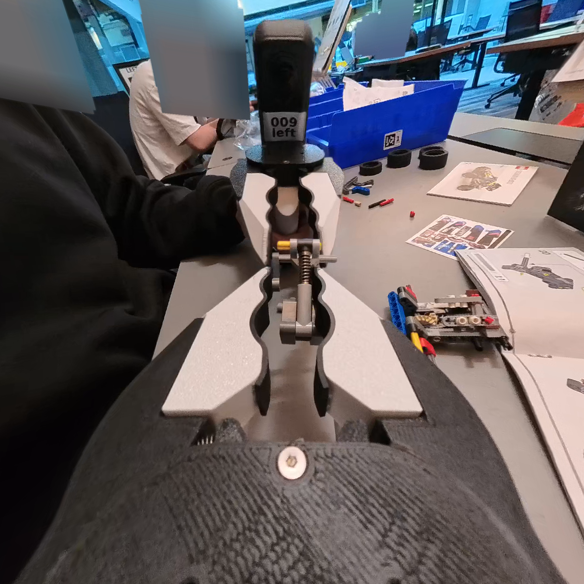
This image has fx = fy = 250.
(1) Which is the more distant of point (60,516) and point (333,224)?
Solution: point (333,224)
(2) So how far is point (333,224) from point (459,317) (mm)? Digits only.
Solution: 112
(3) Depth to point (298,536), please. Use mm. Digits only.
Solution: 41
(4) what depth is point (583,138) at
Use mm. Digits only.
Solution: 428
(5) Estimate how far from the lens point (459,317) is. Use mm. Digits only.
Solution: 176
